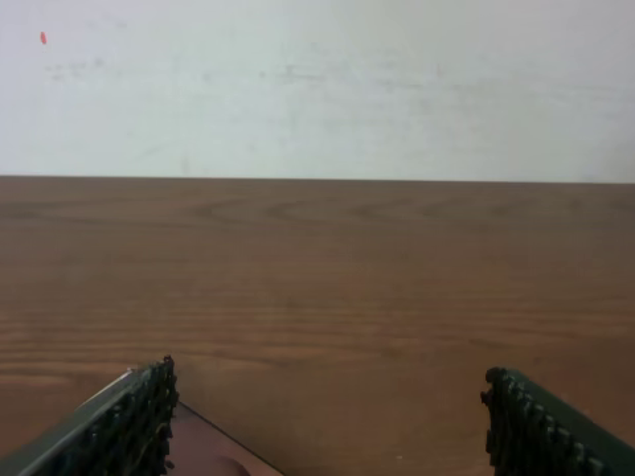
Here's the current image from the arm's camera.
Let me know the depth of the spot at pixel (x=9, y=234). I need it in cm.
45.1 centimeters, roughly.

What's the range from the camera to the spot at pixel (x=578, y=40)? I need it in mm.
The spot at pixel (x=578, y=40) sits about 592 millimeters away.

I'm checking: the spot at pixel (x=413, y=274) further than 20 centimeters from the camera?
Yes

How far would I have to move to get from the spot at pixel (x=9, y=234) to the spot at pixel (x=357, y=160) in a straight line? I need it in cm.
~42.9 centimeters

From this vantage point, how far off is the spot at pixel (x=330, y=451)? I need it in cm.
I'd say 26.7 centimeters.

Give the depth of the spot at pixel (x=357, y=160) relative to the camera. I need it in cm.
The depth is 63.5 centimeters.

